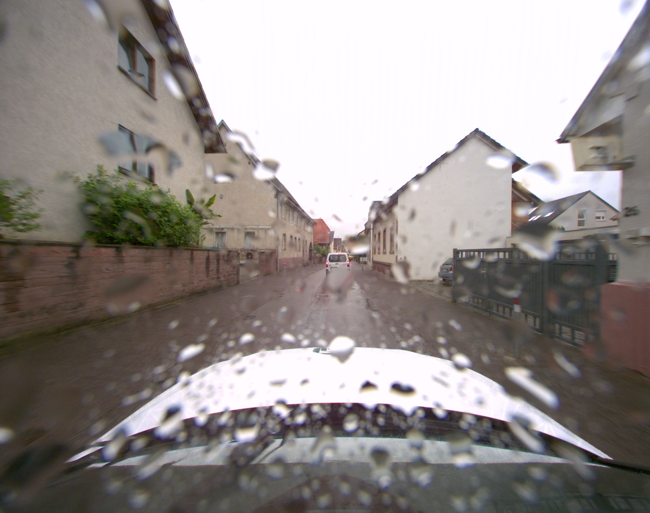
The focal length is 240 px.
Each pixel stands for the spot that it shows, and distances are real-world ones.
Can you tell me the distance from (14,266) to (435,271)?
15912 mm

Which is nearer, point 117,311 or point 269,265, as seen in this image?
point 117,311

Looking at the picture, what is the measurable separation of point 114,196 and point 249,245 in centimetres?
1585

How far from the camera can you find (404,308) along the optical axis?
6.99 m

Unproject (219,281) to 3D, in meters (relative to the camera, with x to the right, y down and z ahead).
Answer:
(-4.41, 1.05, 9.72)

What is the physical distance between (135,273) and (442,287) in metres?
11.2

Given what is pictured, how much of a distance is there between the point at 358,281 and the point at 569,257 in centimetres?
1086

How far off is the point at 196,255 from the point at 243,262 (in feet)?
45.0

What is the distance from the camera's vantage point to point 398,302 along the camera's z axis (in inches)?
312

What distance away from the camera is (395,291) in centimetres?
1030

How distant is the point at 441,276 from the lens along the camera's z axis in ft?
42.0

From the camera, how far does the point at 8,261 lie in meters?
3.46

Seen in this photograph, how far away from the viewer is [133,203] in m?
5.97

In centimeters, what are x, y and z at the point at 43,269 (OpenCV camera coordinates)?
(-453, 22, 384)

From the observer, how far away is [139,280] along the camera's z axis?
5785mm

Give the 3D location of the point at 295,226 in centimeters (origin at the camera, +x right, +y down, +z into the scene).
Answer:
(-397, -335, 2862)

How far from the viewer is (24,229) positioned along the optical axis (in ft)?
15.0

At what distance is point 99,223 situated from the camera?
19.6 feet

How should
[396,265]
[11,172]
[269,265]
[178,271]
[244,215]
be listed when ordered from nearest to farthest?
1. [11,172]
2. [178,271]
3. [396,265]
4. [269,265]
5. [244,215]

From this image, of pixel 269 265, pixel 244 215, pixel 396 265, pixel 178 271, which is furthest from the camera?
pixel 244 215

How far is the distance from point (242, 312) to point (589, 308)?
6.64m

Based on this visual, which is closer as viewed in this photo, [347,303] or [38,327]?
[38,327]

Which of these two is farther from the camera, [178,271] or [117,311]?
[178,271]
